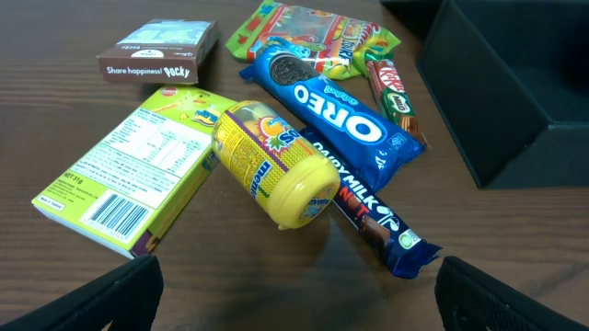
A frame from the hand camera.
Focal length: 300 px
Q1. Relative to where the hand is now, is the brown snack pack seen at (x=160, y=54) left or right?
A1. Left

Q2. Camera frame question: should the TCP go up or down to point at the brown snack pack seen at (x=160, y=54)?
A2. Up

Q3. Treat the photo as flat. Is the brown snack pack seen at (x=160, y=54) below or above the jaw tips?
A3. Above

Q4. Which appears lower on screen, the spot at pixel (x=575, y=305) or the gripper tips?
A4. The spot at pixel (x=575, y=305)

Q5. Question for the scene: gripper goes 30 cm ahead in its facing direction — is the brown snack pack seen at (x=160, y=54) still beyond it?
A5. No

